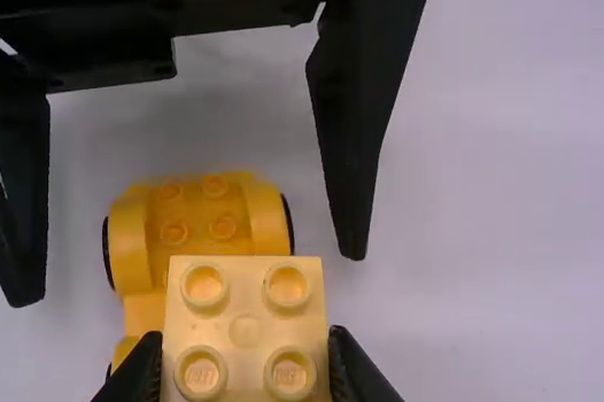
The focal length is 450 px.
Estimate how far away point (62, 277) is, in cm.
16.5
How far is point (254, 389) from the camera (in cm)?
8.4
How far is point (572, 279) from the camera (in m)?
0.17
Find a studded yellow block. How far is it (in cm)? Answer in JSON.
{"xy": [246, 363], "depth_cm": 8.6}
